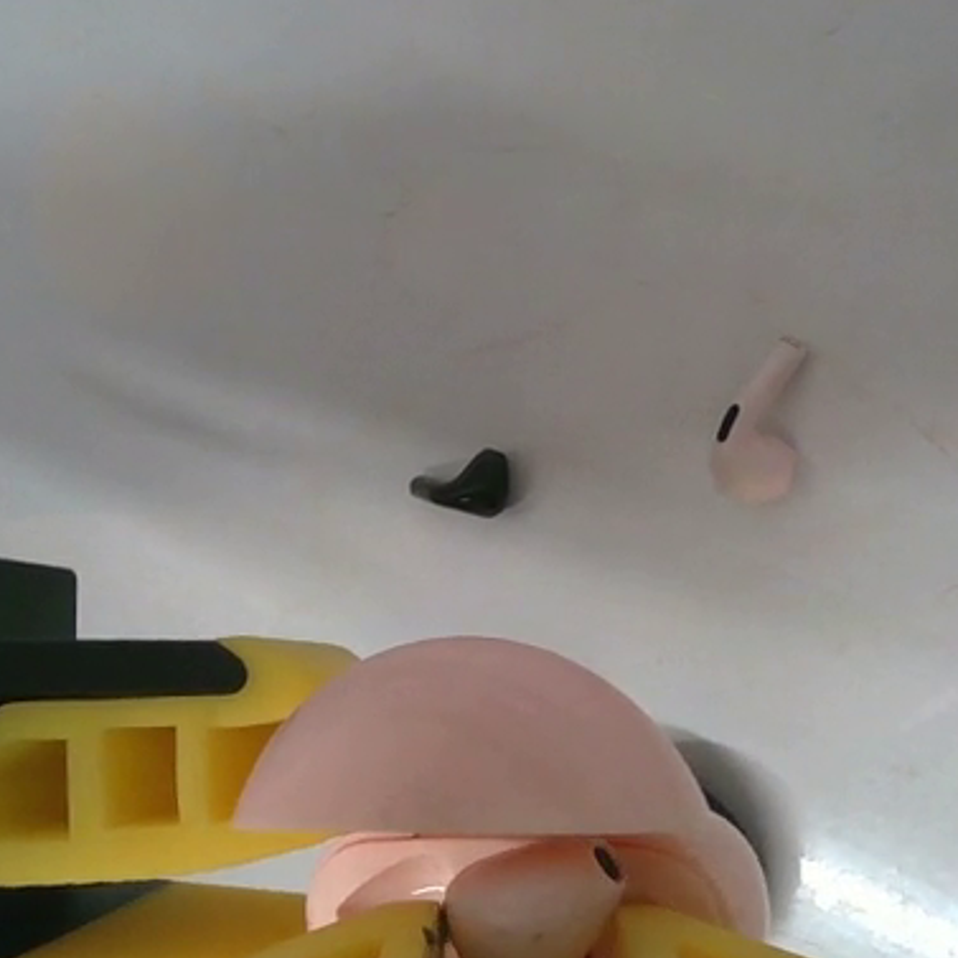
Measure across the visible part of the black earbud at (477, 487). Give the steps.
Physical span ≈ 2.1 cm
Endpoints: (435, 505), (512, 473)
Span in the image = √((512 − 435)² + (505 − 473)²) = 83 px
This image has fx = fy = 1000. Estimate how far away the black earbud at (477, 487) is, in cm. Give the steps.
Depth = focal length × physical span / span in the image = 1000 × 2.1 / 83 = 25.3 cm
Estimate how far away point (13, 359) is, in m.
0.382
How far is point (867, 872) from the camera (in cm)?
20.0
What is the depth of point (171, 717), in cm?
10.8
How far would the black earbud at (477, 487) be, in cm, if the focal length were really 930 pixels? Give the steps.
Depth = focal length × physical span / span in the image = 930 × 2.1 / 83 = 23.5 cm
